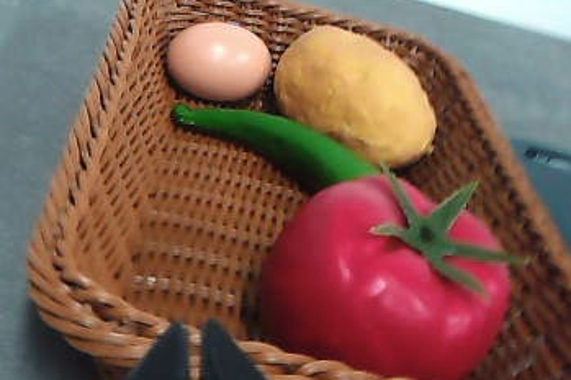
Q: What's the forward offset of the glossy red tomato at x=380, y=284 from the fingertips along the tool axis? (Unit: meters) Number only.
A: 0.093
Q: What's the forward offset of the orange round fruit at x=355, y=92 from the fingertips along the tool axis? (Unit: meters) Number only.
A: 0.256
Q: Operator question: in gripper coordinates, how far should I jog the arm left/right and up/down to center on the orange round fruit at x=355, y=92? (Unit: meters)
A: right: 0.079, down: 0.025
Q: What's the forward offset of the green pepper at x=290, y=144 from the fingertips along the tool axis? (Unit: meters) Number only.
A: 0.240
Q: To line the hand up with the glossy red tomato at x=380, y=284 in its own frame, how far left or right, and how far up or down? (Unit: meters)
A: right: 0.055, down: 0.041
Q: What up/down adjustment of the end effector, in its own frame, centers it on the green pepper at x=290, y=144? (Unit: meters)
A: down: 0.048
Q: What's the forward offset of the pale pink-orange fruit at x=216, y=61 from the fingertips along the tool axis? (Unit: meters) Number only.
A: 0.287
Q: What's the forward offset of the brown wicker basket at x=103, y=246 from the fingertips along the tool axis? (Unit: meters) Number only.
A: 0.130
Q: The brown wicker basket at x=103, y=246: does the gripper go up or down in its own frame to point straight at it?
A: down
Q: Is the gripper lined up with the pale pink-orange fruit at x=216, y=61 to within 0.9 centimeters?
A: No.
